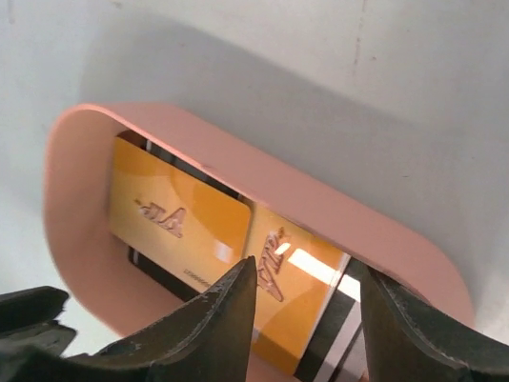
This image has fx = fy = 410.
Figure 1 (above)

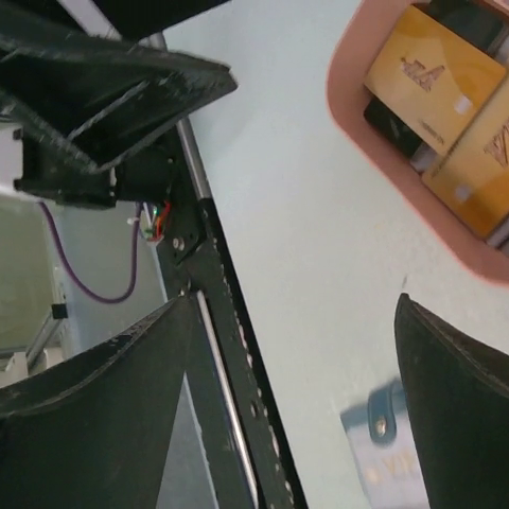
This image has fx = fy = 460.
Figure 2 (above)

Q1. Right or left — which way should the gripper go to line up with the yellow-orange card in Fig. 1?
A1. left

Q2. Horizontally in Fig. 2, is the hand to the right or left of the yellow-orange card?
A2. left

